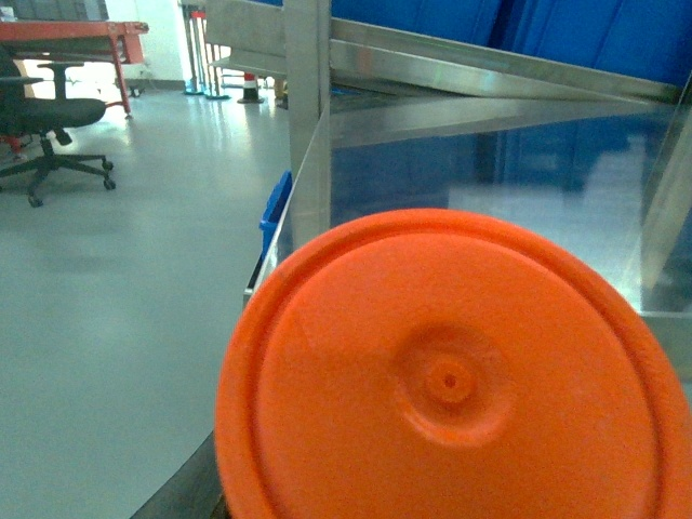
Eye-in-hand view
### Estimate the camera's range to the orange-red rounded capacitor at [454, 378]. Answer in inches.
2.7

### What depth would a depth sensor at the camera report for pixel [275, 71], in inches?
27.7

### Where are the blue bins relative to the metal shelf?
The large blue bins are on top of the metal shelf at the upper right.

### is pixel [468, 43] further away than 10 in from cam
Yes

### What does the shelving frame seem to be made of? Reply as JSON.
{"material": "metal"}

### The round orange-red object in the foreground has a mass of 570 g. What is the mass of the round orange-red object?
570 g

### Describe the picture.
A round orange-red object fills the foreground in front of a shiny metal shelf with blue bins, with a black office chair and a red-framed table in the background on a grey floor.

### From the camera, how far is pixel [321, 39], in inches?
25.0

